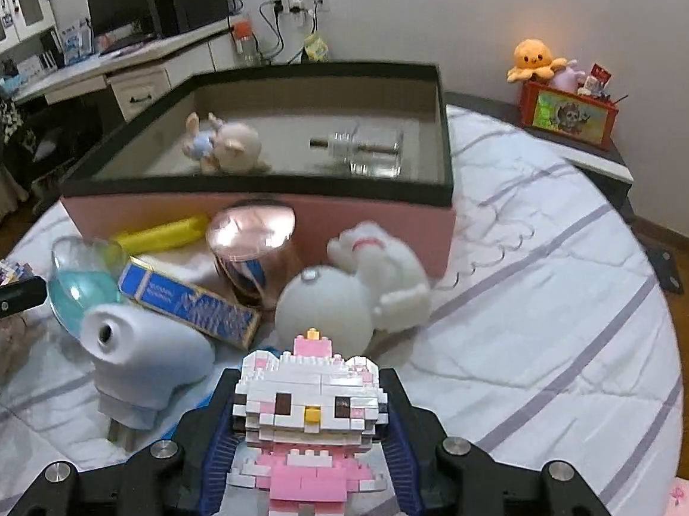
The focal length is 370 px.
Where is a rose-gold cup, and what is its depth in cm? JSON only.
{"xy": [249, 238], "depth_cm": 16.9}
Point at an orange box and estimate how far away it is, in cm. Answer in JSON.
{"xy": [577, 117], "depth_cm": 82.1}
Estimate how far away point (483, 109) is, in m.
1.031
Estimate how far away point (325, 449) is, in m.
0.087
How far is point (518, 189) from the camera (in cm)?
23.9
